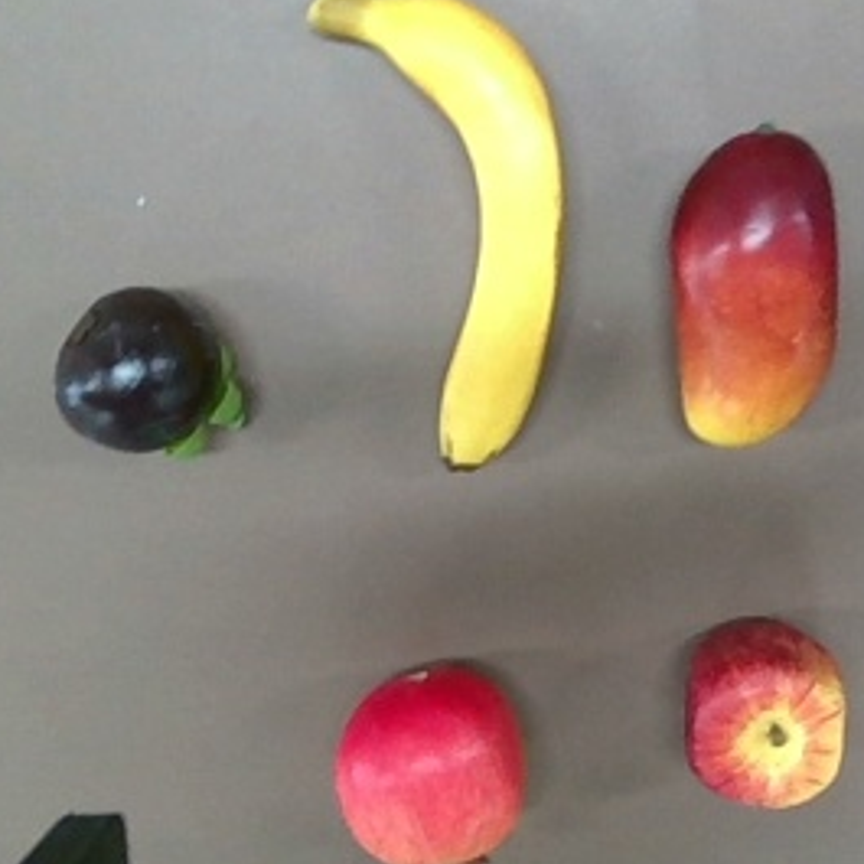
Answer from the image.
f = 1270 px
**Question:** How much jaw opening does the apple require (inches)? Just the number.
**Answer:** 2.4

**Question:** distance from camera to the apple (inches)? Just the number.
**Answer:** 19.2

**Question:** Can you estimate how far the banana at column 506, row 216 is from the apple at column 767, row 712 (inches)? Just the number.
**Answer:** 8.4

